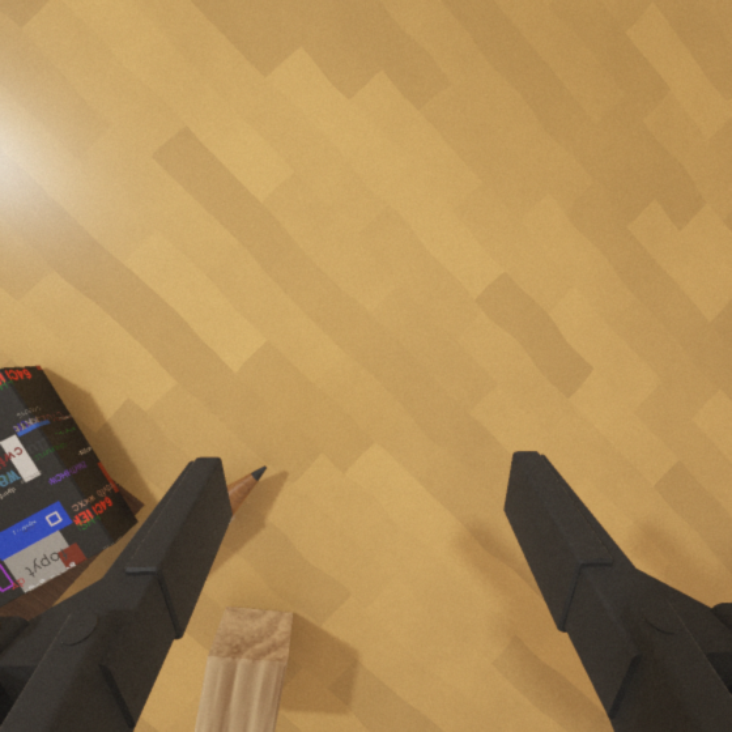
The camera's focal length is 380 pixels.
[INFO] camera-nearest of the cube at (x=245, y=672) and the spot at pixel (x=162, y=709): cube at (x=245, y=672)
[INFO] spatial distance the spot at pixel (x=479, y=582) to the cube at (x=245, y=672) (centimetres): 13
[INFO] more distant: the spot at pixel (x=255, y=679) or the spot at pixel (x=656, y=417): spot at pixel (x=656, y=417)
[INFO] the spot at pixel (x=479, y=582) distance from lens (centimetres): 21
